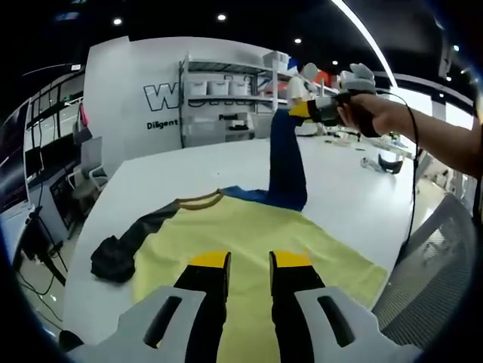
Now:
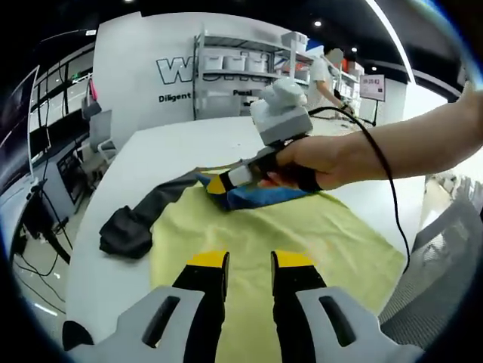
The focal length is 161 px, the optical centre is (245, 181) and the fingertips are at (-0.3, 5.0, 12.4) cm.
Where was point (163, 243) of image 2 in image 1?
[144, 270]
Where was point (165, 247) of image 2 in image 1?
[145, 274]
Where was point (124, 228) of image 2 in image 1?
[111, 255]
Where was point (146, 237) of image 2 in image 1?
[130, 263]
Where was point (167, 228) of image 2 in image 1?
[147, 257]
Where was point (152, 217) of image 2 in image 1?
[135, 246]
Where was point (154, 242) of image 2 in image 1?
[136, 268]
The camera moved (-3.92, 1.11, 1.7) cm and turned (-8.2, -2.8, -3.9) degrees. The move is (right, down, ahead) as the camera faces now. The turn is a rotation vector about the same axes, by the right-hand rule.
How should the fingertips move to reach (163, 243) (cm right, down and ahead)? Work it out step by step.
Same point in image 1: (144, 270)
Lens distortion: too large to triangulate
Depth ≈ 19.2 cm
Right of the camera ≈ -11.5 cm
Down from the camera ≈ 8.7 cm
Offset = (right, down, depth) − fingertips = (-11.5, 8.7, 19.2) − (-0.3, 5.0, 12.4) = (-11.2, 3.7, 6.8) cm
Between the fingers? no
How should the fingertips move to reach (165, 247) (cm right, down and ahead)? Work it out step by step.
Same point in image 1: (145, 274)
Lens distortion: too large to triangulate
Depth ≈ 18.8 cm
Right of the camera ≈ -11.0 cm
Down from the camera ≈ 9.2 cm
Offset = (right, down, depth) − fingertips = (-11.0, 9.2, 18.8) − (-0.3, 5.0, 12.4) = (-10.7, 4.2, 6.4) cm
Between the fingers? no
